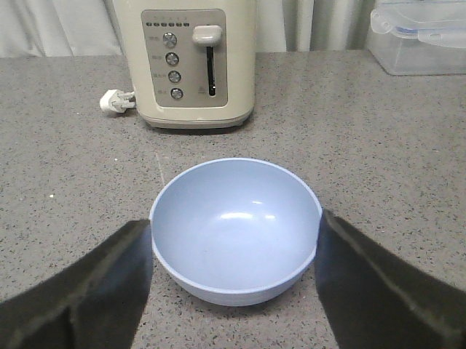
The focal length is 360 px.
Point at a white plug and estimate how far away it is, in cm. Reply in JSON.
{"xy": [115, 99], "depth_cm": 47.2}
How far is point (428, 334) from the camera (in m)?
0.06
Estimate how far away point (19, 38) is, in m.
0.62
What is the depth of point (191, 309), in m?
0.28
